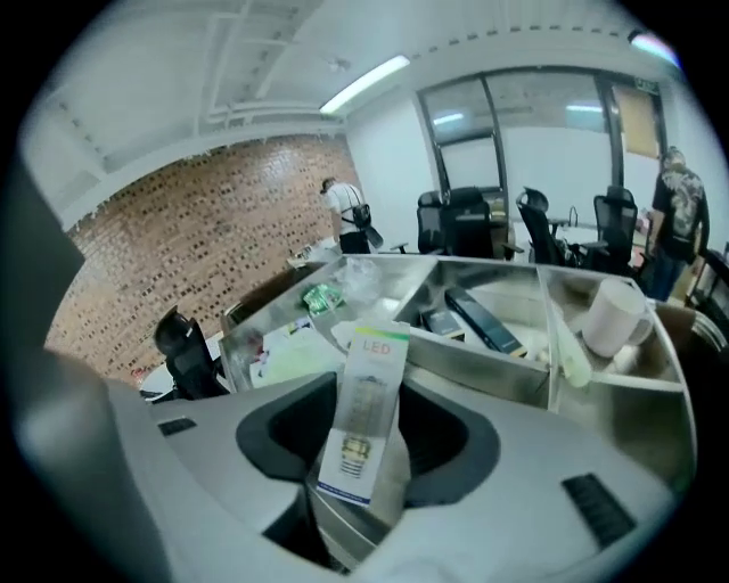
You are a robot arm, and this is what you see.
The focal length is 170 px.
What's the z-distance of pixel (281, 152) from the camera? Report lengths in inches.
Pixel (281, 152) lies at roughly 70.6 in from the camera.

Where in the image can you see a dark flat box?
(488, 320)

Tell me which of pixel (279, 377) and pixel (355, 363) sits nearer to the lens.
Between pixel (279, 377) and pixel (355, 363), the lens is nearest to pixel (355, 363).

